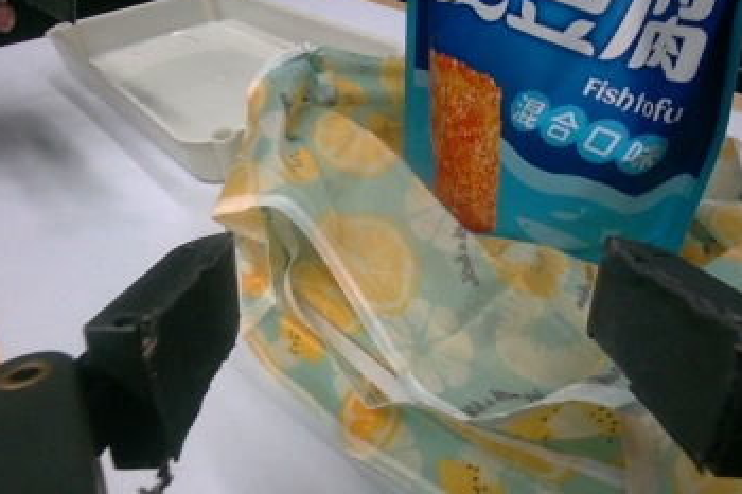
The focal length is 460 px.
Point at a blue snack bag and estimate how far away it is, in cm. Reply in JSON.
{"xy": [573, 77], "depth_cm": 17.1}
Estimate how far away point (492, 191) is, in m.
0.210
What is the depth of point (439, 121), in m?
0.228
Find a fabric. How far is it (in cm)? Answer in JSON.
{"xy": [414, 325], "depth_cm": 18.2}
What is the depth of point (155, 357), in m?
0.066
